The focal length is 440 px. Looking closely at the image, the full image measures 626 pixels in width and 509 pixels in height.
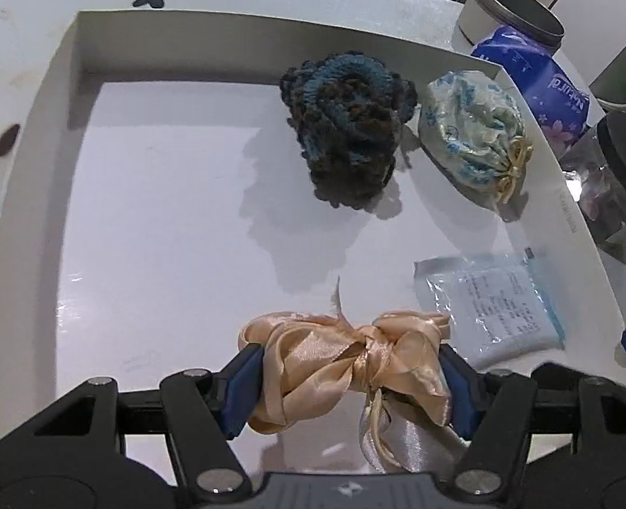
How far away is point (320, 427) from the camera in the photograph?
7.65 inches

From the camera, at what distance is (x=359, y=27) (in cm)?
36.3

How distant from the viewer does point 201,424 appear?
7.9cm

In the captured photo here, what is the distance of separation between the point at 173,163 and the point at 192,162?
11 millimetres

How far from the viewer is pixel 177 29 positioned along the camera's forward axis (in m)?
0.24

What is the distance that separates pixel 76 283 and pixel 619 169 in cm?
36.3

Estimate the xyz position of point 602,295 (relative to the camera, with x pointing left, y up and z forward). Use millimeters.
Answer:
(-181, -26, 231)

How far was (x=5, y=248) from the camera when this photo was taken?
15.0 cm

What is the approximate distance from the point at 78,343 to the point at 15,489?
0.15 m

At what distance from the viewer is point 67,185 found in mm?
214

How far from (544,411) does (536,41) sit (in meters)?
0.41

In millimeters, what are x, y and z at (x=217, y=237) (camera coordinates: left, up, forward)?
(50, 9, 227)

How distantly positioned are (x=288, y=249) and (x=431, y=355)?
122 mm

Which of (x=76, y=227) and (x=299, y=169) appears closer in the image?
(x=76, y=227)

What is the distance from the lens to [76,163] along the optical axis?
22.2 centimetres

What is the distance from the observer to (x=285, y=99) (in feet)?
0.85

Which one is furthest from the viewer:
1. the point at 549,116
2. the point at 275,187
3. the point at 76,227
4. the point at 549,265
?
the point at 549,116

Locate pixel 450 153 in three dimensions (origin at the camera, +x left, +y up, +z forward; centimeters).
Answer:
(-9.1, 6.7, 27.5)

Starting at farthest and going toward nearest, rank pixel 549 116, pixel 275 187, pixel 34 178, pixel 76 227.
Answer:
pixel 549 116 → pixel 275 187 → pixel 76 227 → pixel 34 178

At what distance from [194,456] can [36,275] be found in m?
0.16

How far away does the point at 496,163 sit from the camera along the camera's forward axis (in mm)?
263

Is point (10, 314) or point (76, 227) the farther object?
point (76, 227)

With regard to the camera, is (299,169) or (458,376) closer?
(458,376)
